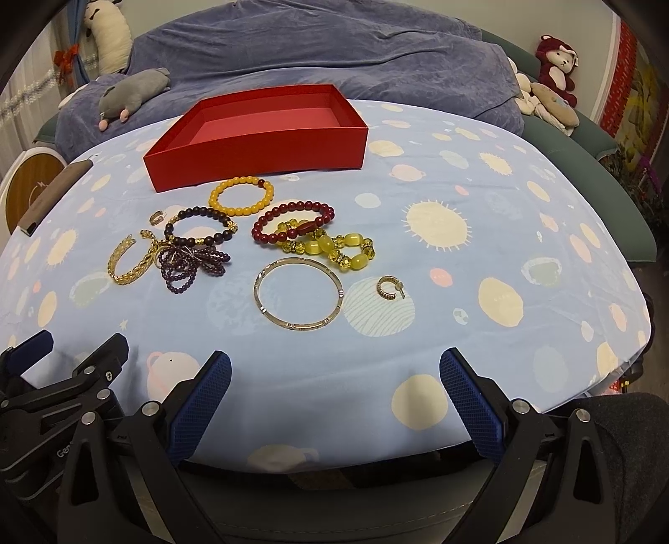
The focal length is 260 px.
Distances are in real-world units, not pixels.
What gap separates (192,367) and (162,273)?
0.088 meters

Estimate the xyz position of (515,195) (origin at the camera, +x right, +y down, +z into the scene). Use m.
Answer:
(0.247, -0.118, 0.279)

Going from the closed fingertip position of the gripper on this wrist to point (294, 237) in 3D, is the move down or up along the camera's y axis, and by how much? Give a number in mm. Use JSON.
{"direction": "up", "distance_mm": 69}

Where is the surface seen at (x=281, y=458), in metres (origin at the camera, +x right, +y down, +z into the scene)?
(-0.029, 0.095, 0.113)

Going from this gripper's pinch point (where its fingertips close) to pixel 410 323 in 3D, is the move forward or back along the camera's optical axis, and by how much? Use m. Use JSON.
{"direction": "forward", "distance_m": 0.036}

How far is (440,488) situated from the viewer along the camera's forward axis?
106mm

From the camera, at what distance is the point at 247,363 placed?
14.4 centimetres

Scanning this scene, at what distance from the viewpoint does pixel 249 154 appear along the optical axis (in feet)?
0.760

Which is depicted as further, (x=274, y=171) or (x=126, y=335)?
(x=274, y=171)

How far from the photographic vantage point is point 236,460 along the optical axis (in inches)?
4.32

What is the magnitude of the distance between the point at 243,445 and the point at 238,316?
82 mm

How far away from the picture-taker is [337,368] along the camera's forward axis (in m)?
0.146

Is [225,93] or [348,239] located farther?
[225,93]

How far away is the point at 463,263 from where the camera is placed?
199mm

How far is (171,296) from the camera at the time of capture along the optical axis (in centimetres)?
16.5

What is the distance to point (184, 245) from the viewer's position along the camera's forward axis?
18.5 centimetres

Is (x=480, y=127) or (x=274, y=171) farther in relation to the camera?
(x=480, y=127)

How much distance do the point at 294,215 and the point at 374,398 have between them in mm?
163

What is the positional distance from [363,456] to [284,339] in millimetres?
85

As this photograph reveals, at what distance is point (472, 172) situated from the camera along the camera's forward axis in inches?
11.67

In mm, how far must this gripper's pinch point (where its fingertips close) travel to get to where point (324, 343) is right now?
27

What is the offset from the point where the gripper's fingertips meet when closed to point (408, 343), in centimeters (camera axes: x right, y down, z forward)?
(4.5, 0.3, 2.8)

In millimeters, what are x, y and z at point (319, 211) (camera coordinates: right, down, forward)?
(-14, -63, 226)

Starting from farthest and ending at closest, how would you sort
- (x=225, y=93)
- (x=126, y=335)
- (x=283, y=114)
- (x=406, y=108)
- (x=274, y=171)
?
(x=225, y=93) > (x=406, y=108) > (x=283, y=114) > (x=274, y=171) > (x=126, y=335)

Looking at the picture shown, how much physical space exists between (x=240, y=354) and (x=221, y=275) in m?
0.064

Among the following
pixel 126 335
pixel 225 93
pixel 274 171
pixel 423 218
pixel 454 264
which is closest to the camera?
pixel 126 335

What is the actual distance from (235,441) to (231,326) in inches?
2.88
